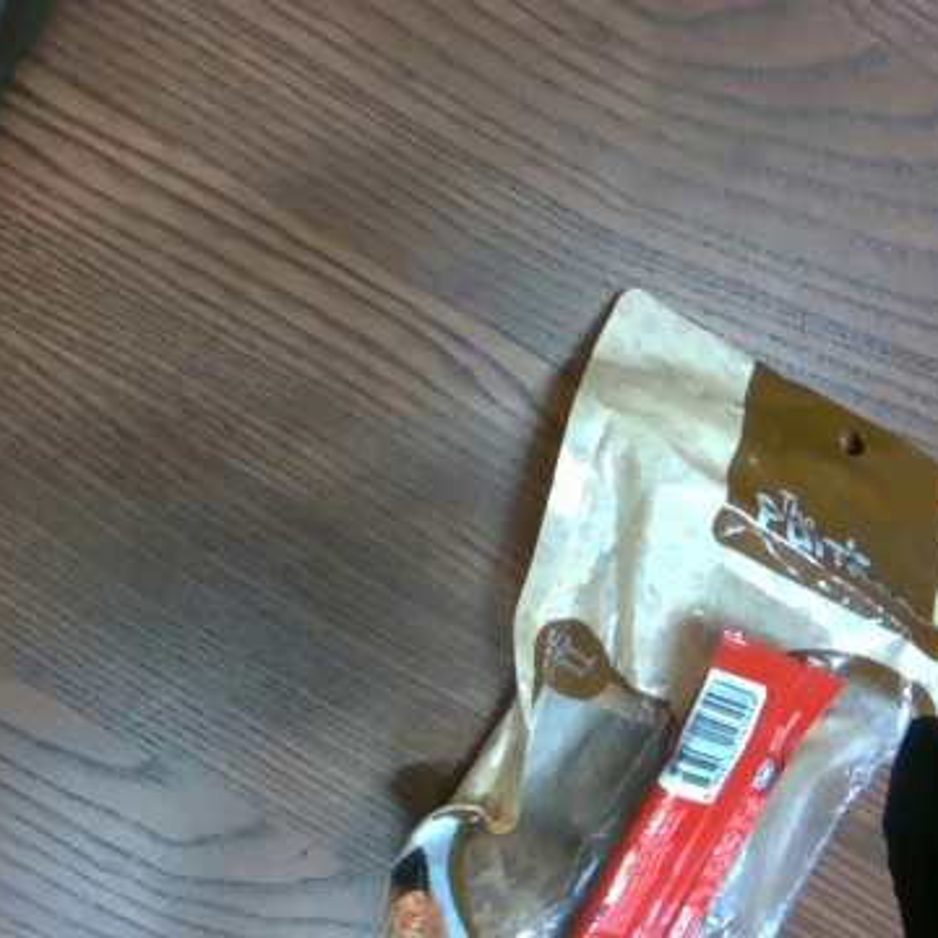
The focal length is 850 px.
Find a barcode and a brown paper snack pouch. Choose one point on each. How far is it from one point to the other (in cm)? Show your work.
Barcode: at (730, 699), depth ~ 20.3 cm
Brown paper snack pouch: at (751, 517), depth ~ 21.2 cm
Gap in the image plane ~ 4.4 cm
Depth gap = 21.2 - 20.3 = 0.9 cm
Total distance = sqrt(gap in the image plane**2 + depth gap**2) = sqrt(4.4**2 + 0.9**2) = 4.5 cm
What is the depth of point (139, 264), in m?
0.244
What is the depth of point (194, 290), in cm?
24.4
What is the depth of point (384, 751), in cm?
25.6
